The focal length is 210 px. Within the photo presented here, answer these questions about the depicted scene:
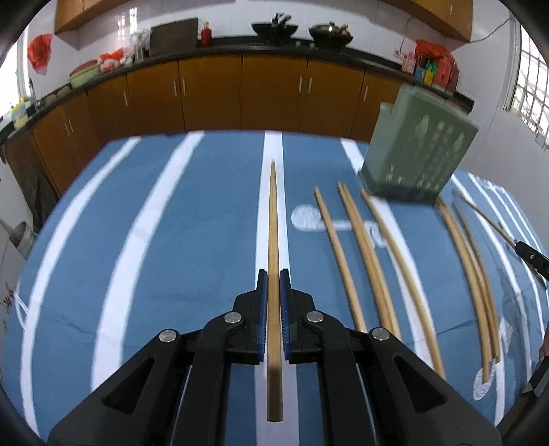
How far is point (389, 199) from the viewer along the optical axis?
0.25 meters

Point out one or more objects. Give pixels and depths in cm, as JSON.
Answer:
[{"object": "blue striped tablecloth", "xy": [192, 240], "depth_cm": 18.4}, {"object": "wooden chopstick", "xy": [273, 220], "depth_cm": 19.9}, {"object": "pale green perforated utensil holder", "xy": [417, 148], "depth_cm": 18.7}, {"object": "kitchen counter", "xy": [240, 48], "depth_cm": 87.5}]

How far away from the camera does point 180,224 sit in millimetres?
195

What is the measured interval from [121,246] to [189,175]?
0.400 ft

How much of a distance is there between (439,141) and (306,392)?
0.28m

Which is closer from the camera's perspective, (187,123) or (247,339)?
(247,339)

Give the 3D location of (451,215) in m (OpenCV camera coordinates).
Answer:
(0.269, -0.010, 0.236)

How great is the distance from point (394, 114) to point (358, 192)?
0.11m

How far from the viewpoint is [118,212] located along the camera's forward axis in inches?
7.78

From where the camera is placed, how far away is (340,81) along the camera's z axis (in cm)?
105.2

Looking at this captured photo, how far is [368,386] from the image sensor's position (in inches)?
1.93

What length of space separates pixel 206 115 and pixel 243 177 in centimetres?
118.3

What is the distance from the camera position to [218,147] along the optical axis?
0.971ft

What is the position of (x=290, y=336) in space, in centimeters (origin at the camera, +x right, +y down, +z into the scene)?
(0.6, 4.0, 6.8)

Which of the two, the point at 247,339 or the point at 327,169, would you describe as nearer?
the point at 247,339

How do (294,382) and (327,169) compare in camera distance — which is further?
(327,169)

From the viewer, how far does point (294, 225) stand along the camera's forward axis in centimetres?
20.6

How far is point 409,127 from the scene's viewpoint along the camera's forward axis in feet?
0.55
